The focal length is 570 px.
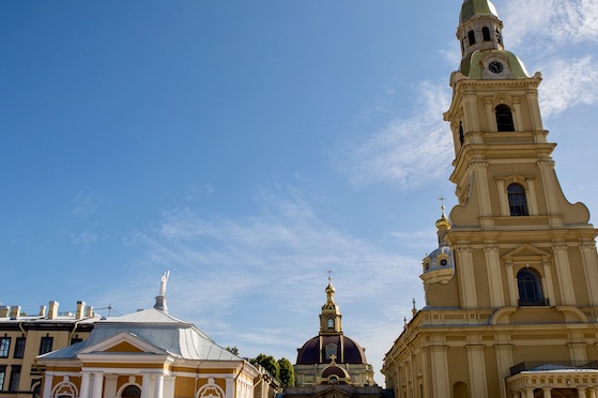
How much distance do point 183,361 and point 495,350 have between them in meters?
18.8

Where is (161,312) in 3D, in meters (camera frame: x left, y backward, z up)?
(8.25, -33.94, -6.82)

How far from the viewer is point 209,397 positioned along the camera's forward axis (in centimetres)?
3001

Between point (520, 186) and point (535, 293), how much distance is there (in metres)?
7.44

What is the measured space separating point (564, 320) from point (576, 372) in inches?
197

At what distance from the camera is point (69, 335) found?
41.8 metres

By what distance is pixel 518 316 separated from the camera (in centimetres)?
3574

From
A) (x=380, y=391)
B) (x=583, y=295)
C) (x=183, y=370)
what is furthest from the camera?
(x=380, y=391)

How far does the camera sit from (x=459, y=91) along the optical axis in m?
42.3

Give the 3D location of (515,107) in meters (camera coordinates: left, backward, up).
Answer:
(-15.56, -41.63, 6.57)

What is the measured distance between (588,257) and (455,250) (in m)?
8.38

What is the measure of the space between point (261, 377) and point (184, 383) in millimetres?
11850

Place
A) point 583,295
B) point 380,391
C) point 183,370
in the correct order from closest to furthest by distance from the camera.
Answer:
point 183,370
point 583,295
point 380,391

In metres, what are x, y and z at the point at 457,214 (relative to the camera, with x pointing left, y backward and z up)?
(-10.55, -38.36, -1.05)

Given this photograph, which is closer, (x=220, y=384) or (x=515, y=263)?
(x=220, y=384)

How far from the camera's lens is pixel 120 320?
3221 centimetres

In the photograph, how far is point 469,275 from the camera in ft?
120

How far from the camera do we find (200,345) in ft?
107

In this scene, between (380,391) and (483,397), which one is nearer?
(483,397)

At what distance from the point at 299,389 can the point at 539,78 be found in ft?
140

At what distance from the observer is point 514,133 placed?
40.6m

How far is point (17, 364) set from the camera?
1625 inches

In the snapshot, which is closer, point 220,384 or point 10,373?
point 220,384
